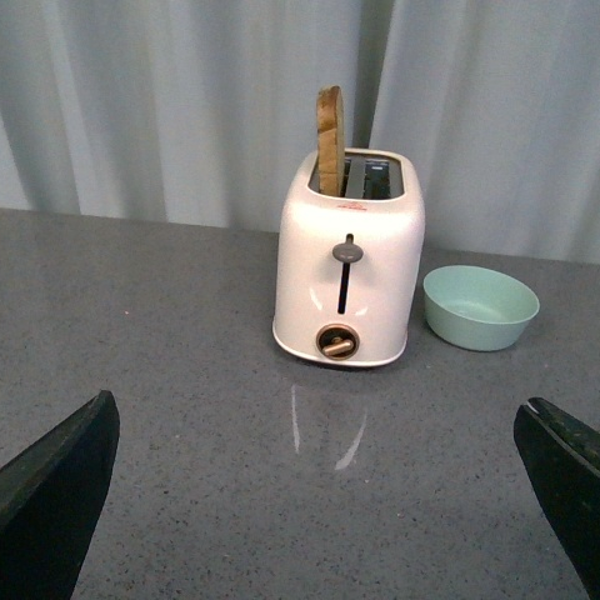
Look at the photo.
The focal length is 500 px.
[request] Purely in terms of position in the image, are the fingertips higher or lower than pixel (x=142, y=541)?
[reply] higher
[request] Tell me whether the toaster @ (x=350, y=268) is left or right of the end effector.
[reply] right
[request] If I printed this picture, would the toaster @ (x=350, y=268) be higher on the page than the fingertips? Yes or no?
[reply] yes
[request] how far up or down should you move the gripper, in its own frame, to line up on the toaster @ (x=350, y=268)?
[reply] 10.9 cm down
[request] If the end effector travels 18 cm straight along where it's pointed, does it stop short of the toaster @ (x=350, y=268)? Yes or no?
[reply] yes
